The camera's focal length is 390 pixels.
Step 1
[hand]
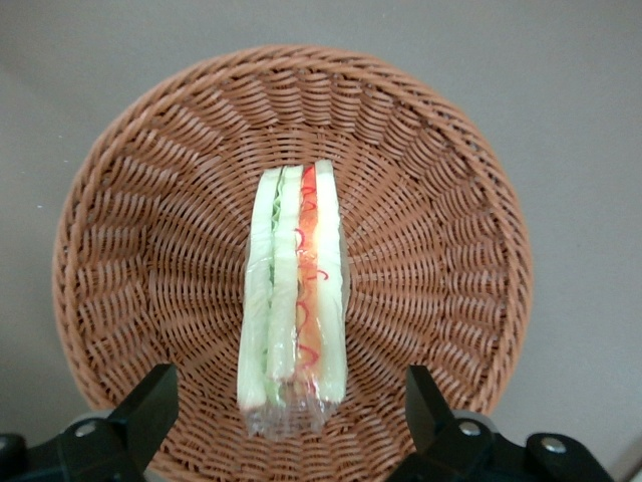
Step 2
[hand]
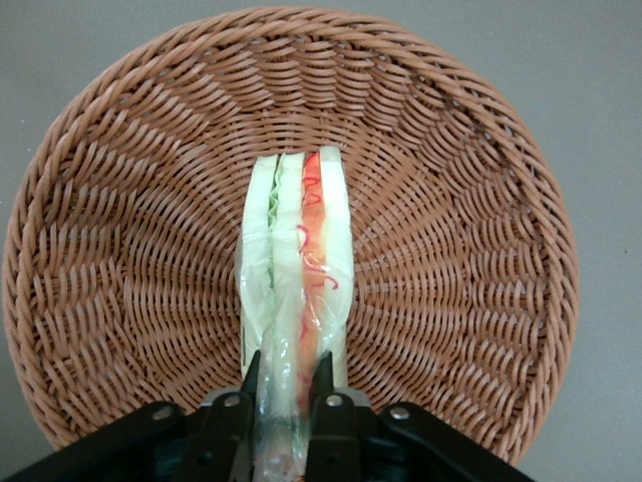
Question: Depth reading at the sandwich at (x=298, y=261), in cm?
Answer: 15.8

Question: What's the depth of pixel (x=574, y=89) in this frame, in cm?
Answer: 24.7

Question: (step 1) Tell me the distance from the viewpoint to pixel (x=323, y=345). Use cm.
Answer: 17.7

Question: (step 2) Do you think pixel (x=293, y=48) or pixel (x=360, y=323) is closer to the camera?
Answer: pixel (x=293, y=48)

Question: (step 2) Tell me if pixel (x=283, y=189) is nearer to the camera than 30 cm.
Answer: Yes

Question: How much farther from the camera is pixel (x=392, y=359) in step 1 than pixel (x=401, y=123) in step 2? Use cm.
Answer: 6.7

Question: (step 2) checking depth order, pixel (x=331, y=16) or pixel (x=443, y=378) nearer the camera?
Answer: pixel (x=331, y=16)

